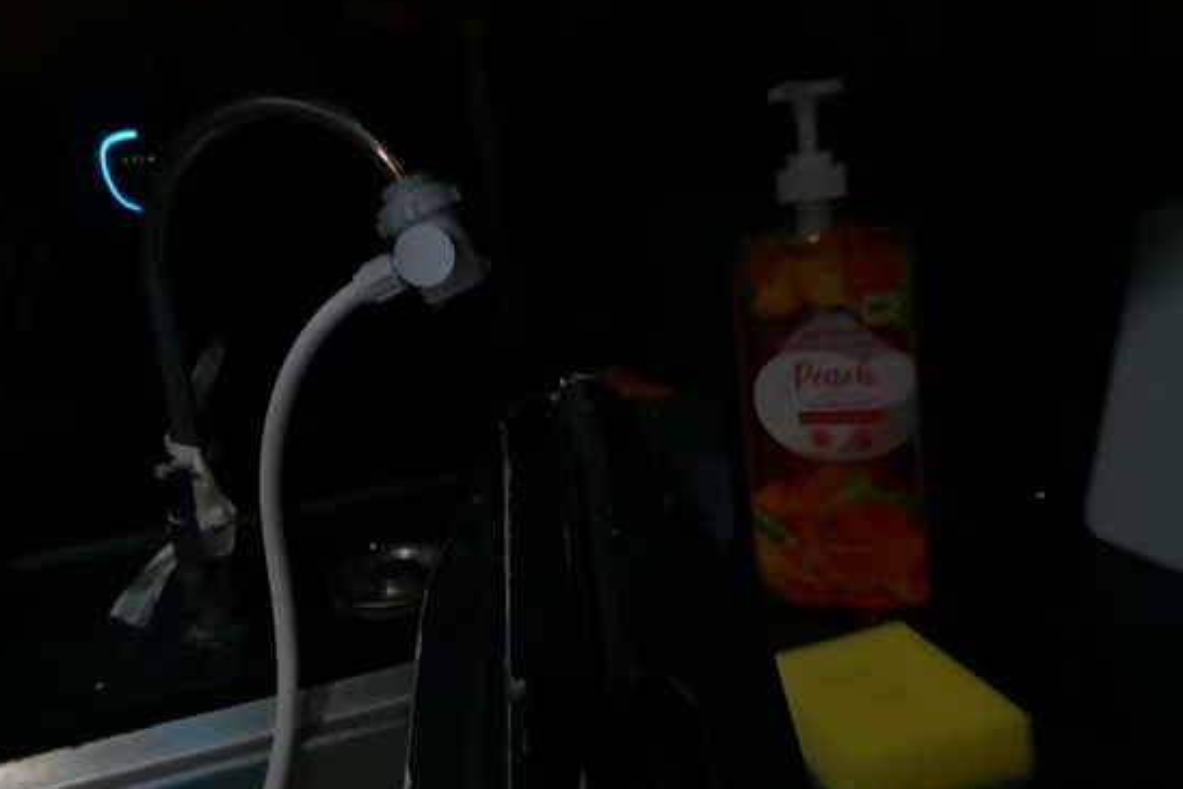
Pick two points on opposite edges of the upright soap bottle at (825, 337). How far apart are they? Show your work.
Physical size: about 27.0 cm
Opposite edges: (808, 83), (843, 605)
Apparent size = sqrt((843 - 808)^2 + (605 - 83)^2) = 523 px
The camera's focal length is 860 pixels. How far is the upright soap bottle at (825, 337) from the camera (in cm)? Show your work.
Distance = focal length * physical size / apparent size = 860 * 27.0 / 523 = 44.4 cm
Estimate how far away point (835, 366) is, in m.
0.430
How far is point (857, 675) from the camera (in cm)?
35.4
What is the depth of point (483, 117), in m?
0.550
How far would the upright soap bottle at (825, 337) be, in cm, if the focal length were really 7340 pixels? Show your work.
Distance = focal length * physical size / apparent size = 7340 * 27.0 / 523 = 378.9 cm
